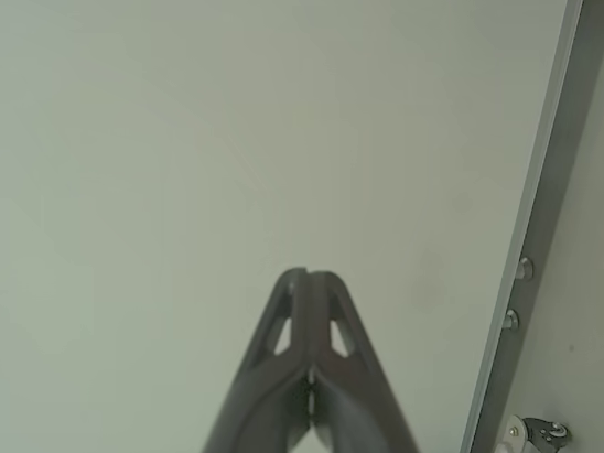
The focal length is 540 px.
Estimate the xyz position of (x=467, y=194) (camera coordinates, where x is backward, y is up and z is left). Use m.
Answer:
(-0.740, 0.043, -0.224)

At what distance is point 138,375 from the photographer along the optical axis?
0.807 meters

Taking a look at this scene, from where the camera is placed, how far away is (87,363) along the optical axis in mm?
784

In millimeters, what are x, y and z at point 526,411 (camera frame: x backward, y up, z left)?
(-901, -309, -374)

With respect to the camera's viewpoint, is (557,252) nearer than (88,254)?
No

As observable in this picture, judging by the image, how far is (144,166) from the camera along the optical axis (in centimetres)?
67.0

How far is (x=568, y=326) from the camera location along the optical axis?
2.579 ft

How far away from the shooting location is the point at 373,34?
0.630m

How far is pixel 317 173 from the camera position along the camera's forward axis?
702 mm

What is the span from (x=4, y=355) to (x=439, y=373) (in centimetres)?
66.3

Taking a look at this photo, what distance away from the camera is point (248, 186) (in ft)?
2.294

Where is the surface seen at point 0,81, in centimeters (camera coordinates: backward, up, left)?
(-60.1, 16.4, 33.8)

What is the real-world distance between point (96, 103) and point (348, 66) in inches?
11.72

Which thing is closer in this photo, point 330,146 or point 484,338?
point 330,146

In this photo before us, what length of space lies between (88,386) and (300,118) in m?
0.510

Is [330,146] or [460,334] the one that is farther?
[460,334]

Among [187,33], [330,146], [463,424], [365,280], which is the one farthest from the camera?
[463,424]

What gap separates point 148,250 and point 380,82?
36.9cm

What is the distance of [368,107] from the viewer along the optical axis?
26.34 inches

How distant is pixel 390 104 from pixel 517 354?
20.29 inches

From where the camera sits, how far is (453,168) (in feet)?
2.356

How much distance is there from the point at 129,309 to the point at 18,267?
155 millimetres

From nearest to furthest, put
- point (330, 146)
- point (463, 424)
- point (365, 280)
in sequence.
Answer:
point (330, 146) → point (365, 280) → point (463, 424)
